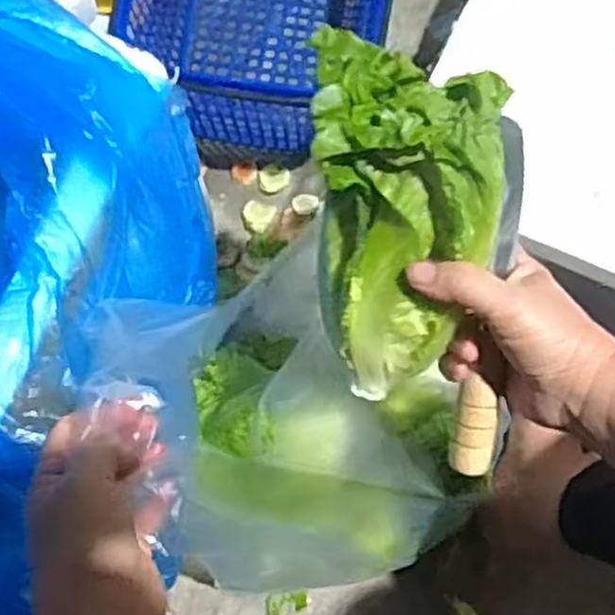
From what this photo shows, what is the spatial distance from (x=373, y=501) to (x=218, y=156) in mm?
393

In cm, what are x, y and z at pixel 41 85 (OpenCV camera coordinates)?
(-15.2, -12.5, 43.7)

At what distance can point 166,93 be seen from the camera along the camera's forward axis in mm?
491

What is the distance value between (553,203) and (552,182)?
21 mm

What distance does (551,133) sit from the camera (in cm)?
69.0

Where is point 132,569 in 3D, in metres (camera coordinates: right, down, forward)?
(-0.080, 0.119, 0.338)

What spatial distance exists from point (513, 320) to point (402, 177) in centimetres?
9.4

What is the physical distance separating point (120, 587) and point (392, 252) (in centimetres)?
21.6

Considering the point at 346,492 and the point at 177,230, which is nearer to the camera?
the point at 177,230

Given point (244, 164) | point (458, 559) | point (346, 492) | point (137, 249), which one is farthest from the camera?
point (244, 164)

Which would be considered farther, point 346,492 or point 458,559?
point 458,559

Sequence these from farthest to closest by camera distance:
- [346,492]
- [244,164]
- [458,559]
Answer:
1. [244,164]
2. [458,559]
3. [346,492]

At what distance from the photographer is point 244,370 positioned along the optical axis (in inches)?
27.84

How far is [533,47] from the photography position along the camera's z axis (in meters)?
0.70

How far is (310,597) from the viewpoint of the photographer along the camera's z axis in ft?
2.27

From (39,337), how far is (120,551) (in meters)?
0.15

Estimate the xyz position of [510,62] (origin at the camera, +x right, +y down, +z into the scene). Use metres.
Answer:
(0.183, -0.221, 0.696)

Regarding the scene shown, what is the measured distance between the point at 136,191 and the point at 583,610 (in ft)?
1.79

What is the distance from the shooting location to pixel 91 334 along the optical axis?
446 millimetres

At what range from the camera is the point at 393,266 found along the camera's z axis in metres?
0.41

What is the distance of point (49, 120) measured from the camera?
1.417 feet

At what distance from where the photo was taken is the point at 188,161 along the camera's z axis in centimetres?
51.7

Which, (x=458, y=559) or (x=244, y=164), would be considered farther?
(x=244, y=164)
